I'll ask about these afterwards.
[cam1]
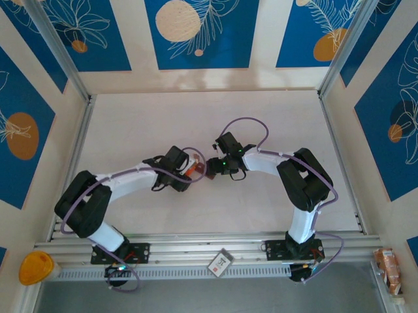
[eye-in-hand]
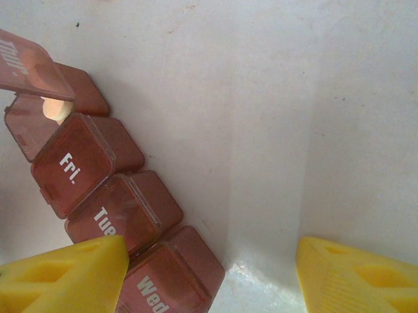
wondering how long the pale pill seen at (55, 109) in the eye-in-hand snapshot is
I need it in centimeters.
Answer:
1.1 centimeters
